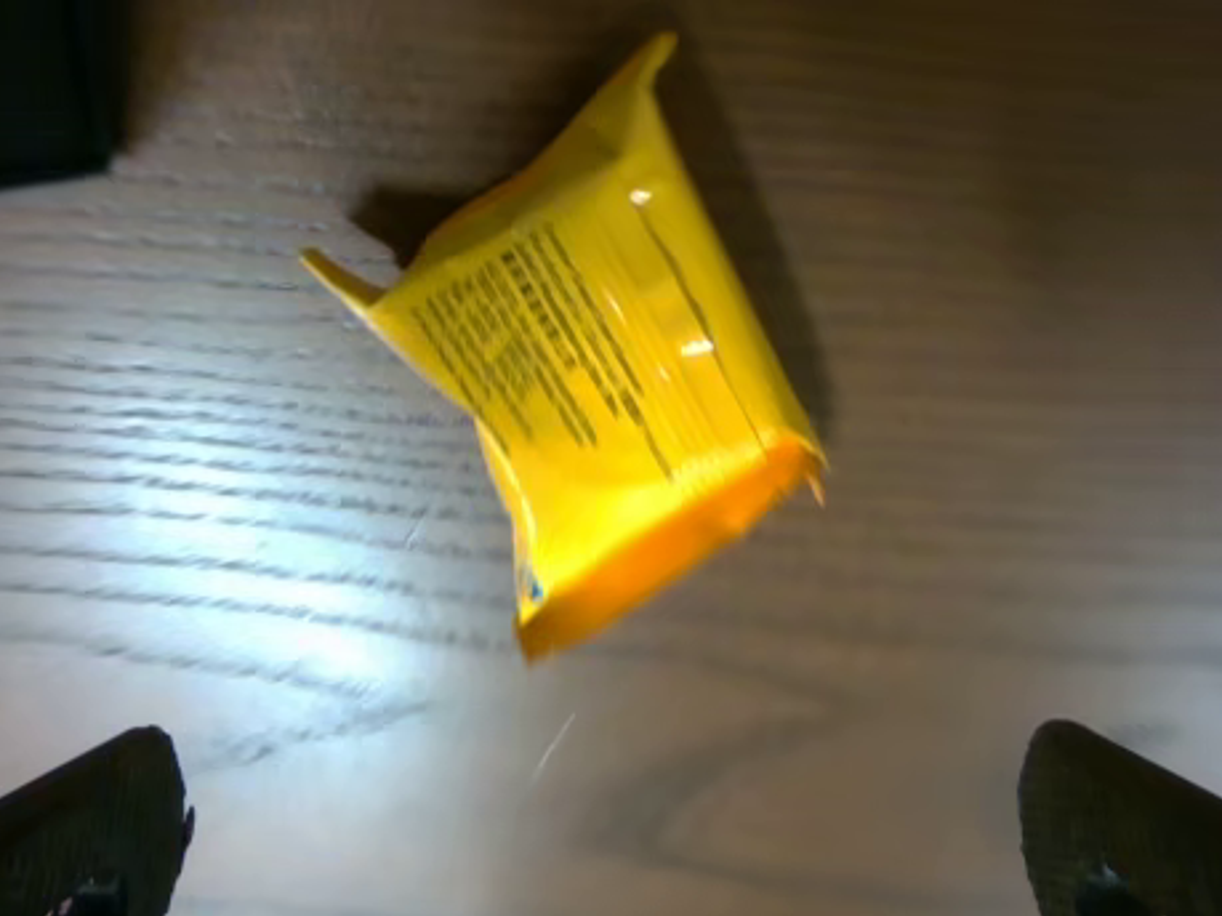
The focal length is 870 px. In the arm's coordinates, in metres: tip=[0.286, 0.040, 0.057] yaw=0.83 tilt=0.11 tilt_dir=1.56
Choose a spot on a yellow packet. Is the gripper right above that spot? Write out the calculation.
Yellow packet: pixel (563, 310)
Where the gripper would land: (568, 609)
Offset right in the picture ~ -0.001 m
Offset up in the picture ~ 0.047 m
Picture right, in the arm's axes = (cos(yaw), sin(yaw)) = (cos(0.83), sin(0.83)) = (0.675, 0.738)
Picture up, in the arm's axes = (-sin(yaw), cos(yaw)) = (-0.738, 0.675)
Move = offset right * picture right + offset up * picture up = -0.001 * (0.675, 0.738) + 0.047 * (-0.738, 0.675) = (-0.035, 0.031) m
Goal = tip + move = (0.286, 0.040) + (-0.035, 0.031) = (0.251, 0.071) m
Length of the move = sqrt((-0.035)**2 + 0.031**2) = 0.047 m
Lined up (within 0.02 m)? 0.047 >= 0.02, so no
